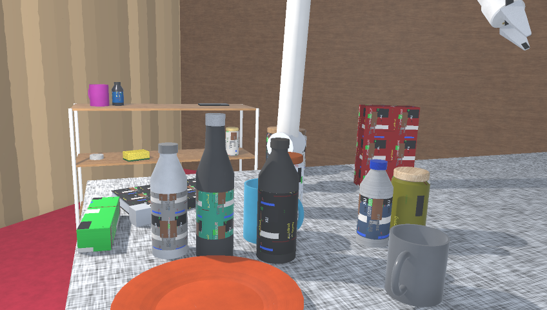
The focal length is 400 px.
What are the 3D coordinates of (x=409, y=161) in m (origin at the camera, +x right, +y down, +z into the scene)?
(0.367, 0.018, 1.083)

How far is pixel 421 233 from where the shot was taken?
58.3cm

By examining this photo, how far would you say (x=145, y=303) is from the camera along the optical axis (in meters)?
0.50

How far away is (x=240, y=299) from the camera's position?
0.53 metres

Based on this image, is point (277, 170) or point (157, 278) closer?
point (157, 278)

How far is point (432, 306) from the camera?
20.88 inches

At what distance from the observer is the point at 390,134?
106.2 centimetres

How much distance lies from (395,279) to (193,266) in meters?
0.28

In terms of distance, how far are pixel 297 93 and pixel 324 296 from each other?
21.92 inches

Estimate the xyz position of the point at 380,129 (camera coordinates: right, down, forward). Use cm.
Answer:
(28.2, -6.7, 105.7)

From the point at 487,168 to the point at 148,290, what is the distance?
125.2 centimetres

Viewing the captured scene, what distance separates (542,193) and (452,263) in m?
0.62

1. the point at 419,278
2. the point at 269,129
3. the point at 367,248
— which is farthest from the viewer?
the point at 269,129

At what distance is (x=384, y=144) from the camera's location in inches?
41.97

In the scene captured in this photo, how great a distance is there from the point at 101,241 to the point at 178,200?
0.499ft

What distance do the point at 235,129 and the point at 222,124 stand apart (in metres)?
1.48

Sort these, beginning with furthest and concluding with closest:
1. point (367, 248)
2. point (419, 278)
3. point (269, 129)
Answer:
point (269, 129) → point (367, 248) → point (419, 278)

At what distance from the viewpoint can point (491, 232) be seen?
795 millimetres

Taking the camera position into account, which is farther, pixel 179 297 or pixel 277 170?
pixel 277 170

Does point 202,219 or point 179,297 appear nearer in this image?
point 179,297

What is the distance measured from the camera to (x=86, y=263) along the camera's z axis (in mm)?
617

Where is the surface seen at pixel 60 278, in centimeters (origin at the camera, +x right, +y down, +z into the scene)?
(-123.5, 71.2, 233.0)

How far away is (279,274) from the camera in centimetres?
56.7
